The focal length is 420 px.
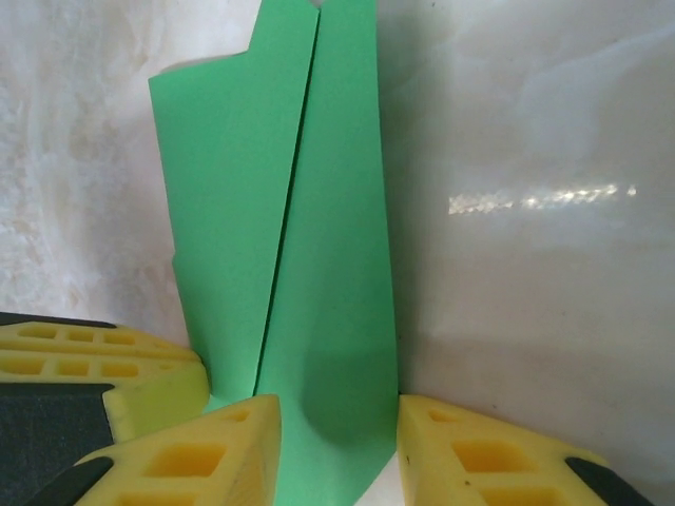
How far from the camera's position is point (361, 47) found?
82 mm

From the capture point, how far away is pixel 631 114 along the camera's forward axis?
61 millimetres

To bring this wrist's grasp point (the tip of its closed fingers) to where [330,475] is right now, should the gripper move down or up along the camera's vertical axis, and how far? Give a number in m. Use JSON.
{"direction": "down", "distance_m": 0.024}

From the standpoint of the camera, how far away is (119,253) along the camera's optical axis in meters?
0.18

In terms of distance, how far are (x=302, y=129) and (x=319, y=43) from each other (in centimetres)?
1.9

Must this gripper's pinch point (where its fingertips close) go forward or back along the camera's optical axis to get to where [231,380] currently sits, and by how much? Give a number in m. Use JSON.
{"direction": "forward", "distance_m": 0.040}

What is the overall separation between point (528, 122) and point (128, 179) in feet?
0.47

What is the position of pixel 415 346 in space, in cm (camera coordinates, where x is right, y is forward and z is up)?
(1.7, 9.2, -2.0)

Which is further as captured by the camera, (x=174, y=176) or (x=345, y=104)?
(x=174, y=176)

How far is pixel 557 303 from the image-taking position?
7.2 centimetres

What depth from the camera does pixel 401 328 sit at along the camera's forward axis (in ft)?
0.30

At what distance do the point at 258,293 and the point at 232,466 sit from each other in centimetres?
5.9

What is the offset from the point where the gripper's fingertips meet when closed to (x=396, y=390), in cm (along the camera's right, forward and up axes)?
(1.3, 0.0, 0.5)

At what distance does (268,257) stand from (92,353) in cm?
6.6

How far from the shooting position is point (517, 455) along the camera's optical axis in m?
0.07

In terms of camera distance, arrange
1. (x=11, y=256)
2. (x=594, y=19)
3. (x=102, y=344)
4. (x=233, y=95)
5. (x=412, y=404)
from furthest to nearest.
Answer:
(x=11, y=256)
(x=102, y=344)
(x=233, y=95)
(x=412, y=404)
(x=594, y=19)

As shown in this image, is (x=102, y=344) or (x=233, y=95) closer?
(x=233, y=95)

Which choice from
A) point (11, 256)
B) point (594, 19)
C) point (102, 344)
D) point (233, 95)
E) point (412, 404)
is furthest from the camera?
point (11, 256)

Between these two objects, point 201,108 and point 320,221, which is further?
point 201,108

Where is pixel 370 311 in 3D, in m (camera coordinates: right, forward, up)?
(0.007, 0.094, -0.012)

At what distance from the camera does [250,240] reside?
115 millimetres

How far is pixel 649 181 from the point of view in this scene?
61 millimetres

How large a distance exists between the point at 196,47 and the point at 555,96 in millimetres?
100

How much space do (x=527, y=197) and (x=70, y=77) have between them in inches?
7.62

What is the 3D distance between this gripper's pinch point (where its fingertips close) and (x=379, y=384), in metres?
0.01

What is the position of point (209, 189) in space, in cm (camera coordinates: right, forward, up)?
(-3.8, 12.2, 2.0)

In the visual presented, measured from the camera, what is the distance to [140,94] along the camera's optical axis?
143 millimetres
